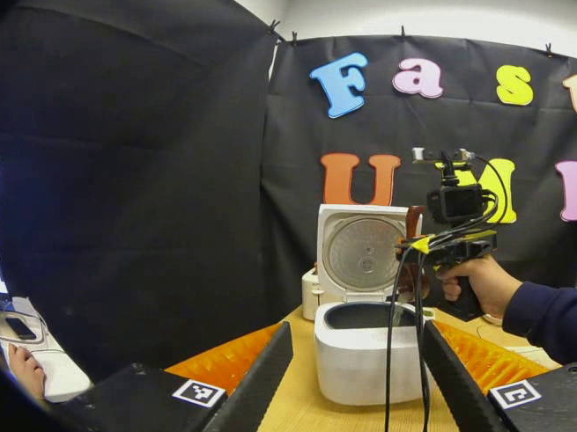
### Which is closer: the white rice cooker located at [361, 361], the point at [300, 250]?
The white rice cooker located at [361, 361].

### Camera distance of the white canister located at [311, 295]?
79.0 cm.

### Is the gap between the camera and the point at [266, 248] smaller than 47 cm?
Nope.

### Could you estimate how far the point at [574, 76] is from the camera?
62.8 cm.

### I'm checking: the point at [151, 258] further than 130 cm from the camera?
Nope.

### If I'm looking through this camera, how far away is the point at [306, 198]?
111.5 cm.

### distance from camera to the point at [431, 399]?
36.5 cm.

